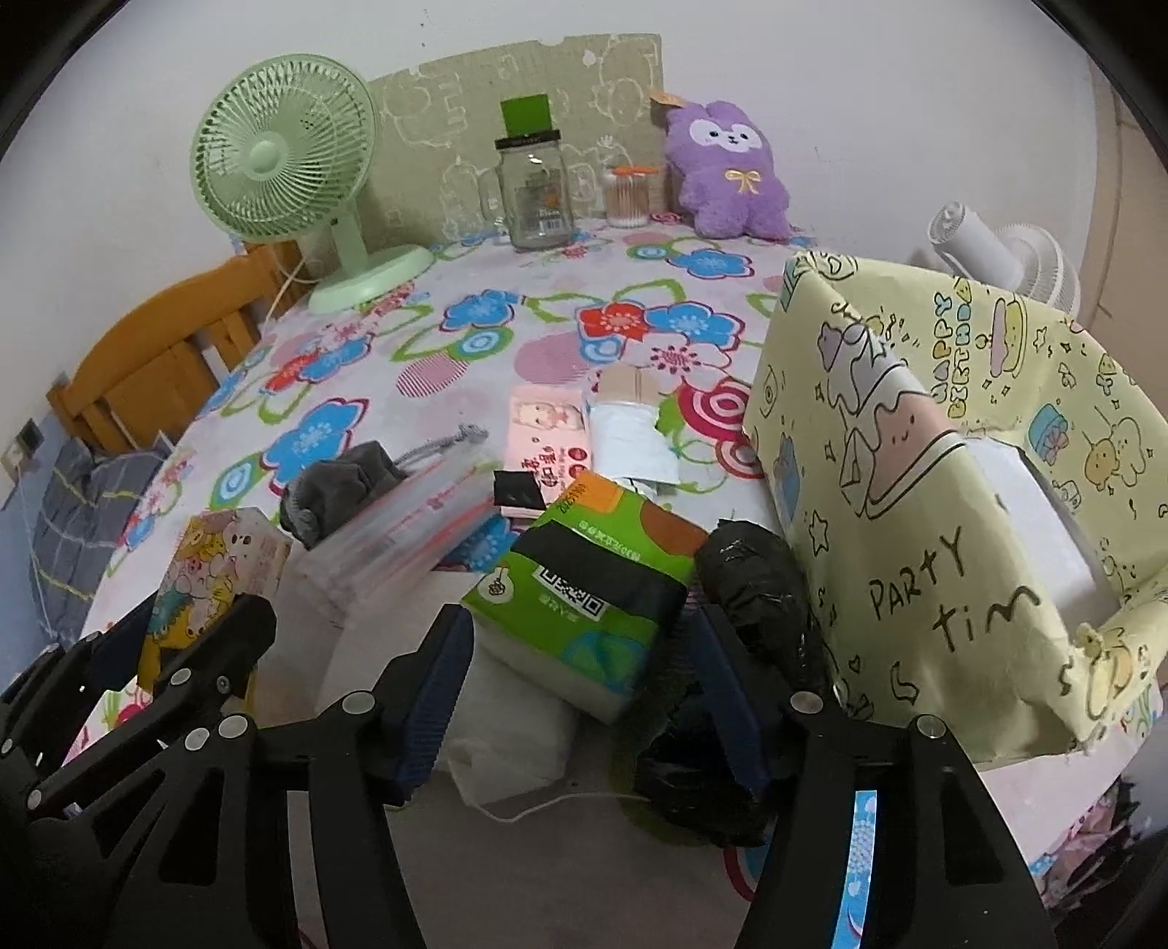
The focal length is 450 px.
1. In terms of distance from the camera, is the pale yellow party-print box located at (913, 475) closer or farther than the pink pack located at (548, 439)?
closer
2. To get the green tissue pack located at (585, 577) to the purple plush toy, which way does it have to go in the frame: down or up?
up
3. In this wrist-camera shot, is the grey pouch to the right or the left of the purple plush toy?
left
4. Looking at this image, is the grey pouch placed to the right or the left of the pink pack located at (548, 439)?
left
5. Vertically in the image, from the purple plush toy to the grey pouch: up or down?
down
6. Camera stays still; the pale yellow party-print box located at (913, 475) moves. Right or left to be horizontally centred?
left
7. The grey pouch: which way does the green tissue pack located at (585, 577) have to move to get there, right or left?
left
